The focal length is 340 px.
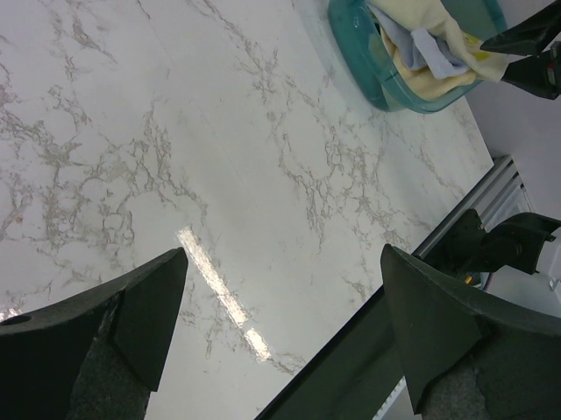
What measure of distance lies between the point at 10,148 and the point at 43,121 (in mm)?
35

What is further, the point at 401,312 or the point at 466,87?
the point at 466,87

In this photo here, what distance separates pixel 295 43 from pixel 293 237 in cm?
26.5

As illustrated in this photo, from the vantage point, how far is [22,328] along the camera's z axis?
0.204ft

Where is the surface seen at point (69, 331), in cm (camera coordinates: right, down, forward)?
(-4.5, 2.5, 7.0)

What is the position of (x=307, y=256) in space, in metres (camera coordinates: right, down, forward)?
(0.027, 0.057, 0.434)

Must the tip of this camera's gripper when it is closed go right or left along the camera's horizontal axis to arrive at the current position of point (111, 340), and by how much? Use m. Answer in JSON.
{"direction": "left", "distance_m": 0.043}

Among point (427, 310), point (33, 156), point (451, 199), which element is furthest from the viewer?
point (451, 199)

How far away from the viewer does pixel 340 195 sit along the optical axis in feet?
1.558

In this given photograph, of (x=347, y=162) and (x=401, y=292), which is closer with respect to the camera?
(x=401, y=292)

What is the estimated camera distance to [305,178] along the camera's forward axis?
0.447 m

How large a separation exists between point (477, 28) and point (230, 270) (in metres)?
0.640

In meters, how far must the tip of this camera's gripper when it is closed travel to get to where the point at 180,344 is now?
0.249

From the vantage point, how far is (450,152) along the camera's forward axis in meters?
0.620

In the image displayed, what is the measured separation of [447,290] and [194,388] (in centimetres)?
32.6

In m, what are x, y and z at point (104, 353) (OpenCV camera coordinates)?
(-0.044, 0.035, 0.083)

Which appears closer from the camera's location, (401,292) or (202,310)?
(401,292)

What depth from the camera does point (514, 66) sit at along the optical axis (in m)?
0.453

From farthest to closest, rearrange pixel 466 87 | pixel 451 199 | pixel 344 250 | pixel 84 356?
pixel 451 199 > pixel 466 87 > pixel 344 250 > pixel 84 356

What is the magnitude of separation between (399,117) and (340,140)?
139 mm

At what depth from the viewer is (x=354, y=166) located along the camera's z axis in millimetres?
494

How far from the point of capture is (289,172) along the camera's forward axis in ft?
1.428

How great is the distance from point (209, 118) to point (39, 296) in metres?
0.238

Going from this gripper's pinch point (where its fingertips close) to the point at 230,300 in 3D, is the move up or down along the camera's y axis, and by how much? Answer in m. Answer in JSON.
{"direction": "down", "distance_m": 0.079}

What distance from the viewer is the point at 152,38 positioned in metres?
0.366

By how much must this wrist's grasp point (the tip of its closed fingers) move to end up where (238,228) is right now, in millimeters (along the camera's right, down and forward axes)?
(-51, 1, 242)

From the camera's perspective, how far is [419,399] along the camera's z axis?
108 mm
